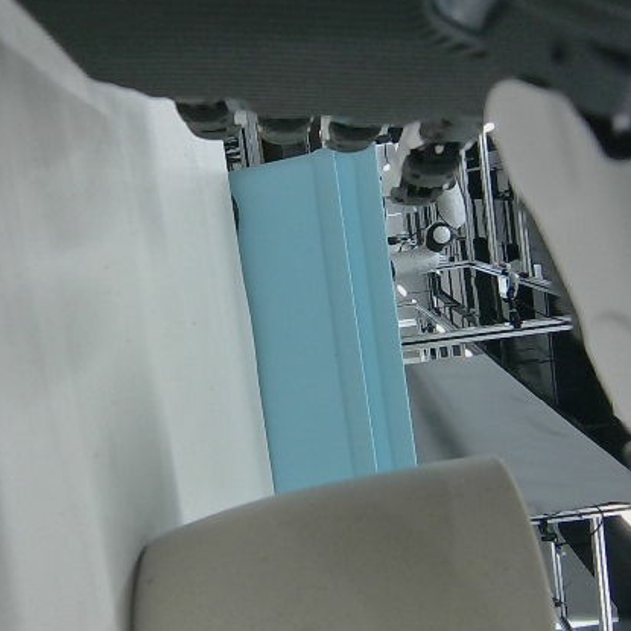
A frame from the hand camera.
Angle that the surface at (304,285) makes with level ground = 89°
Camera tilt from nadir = 89°
